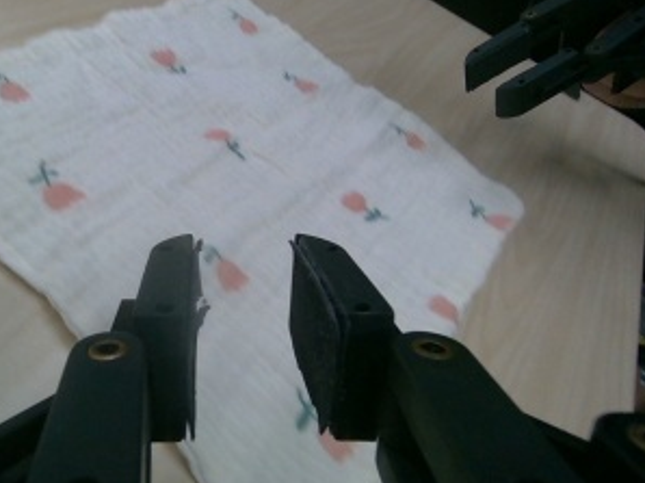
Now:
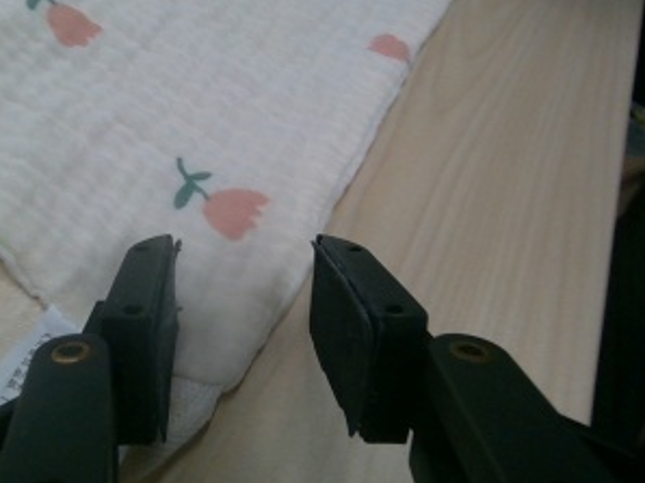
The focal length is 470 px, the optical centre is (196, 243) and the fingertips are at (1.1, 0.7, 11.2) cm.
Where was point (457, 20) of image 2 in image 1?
[497, 276]
